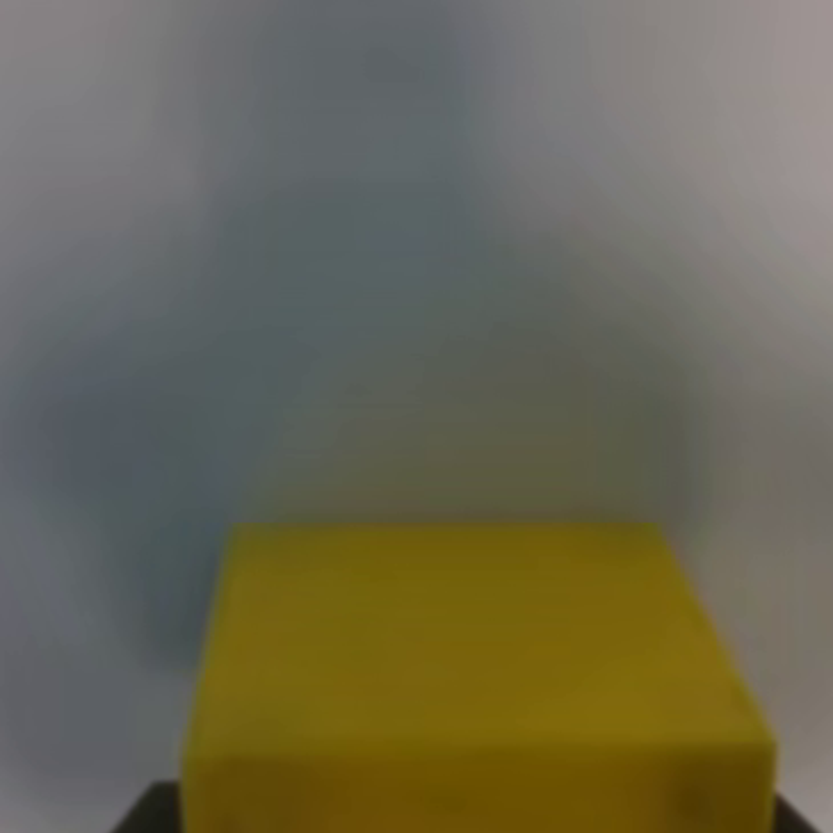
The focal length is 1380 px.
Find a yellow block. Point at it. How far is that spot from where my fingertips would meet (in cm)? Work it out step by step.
Where the fingertips would meet: pixel (474, 832), depth ≈ 12.4 cm
Yellow block: pixel (478, 781), depth ≈ 10.0 cm
Forward = object depth − fingertip depth = 10.0 − 12.4 = -2.4 cm
Right of the fingertips ≈ 0.0 cm
Down from the fingertips ≈ -0.9 cm
Distance = √(forward² + right² + down²) = √((-2.4)² + 0.0² + (-0.9)²) = 2.6 cm
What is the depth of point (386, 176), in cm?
12.7
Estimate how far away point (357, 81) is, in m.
0.124
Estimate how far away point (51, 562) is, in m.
0.138
